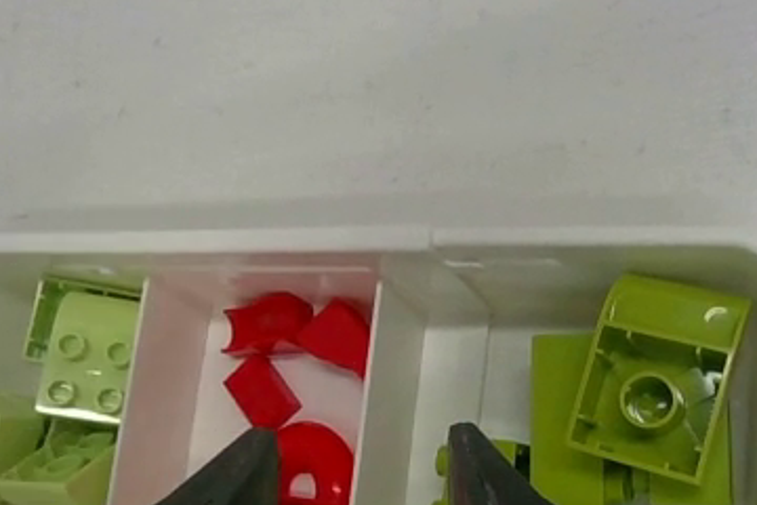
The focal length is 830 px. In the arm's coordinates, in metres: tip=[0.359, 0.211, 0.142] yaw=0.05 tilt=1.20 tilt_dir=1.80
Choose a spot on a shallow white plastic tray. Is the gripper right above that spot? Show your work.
Shallow white plastic tray: pixel (459, 297)
Spot straight below the gripper: (535, 499)
Offset right in the picture ≈ -0.013 m
Offset up in the picture ≈ 0.059 m
Picture right, in the arm's axes = (cos(yaw), sin(yaw)) = (cos(0.05), sin(0.05)) = (0.999, 0.050)
Picture up, in the arm's axes = (-sin(yaw), cos(yaw)) = (-0.050, 0.999)
Move = offset right * picture right + offset up * picture up = -0.013 * (0.999, 0.050) + 0.059 * (-0.050, 0.999) = (-0.016, 0.058) m
Goal = tip + move = (0.359, 0.211) + (-0.016, 0.058) = (0.343, 0.269) m
Length of the move = sqrt((-0.016)^2 + 0.058^2) = 0.060 m
Lined up (within 0.02 m)? 0.060 >= 0.02, so no
